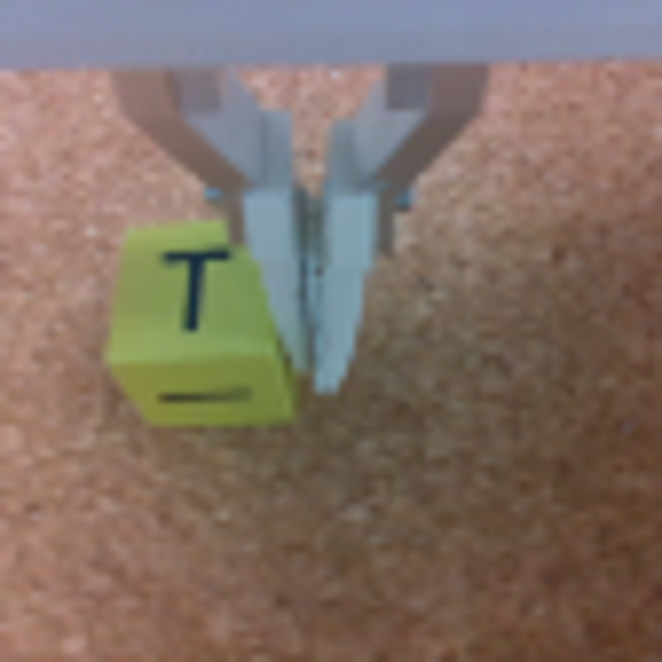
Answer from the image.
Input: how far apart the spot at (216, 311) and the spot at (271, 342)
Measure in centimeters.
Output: 2.8
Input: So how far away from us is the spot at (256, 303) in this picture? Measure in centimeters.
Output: 25.3
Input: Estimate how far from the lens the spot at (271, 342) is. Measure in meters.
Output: 0.231
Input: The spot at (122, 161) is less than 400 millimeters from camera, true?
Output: yes
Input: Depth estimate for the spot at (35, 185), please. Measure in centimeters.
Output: 23.4
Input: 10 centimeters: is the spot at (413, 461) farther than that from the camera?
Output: yes
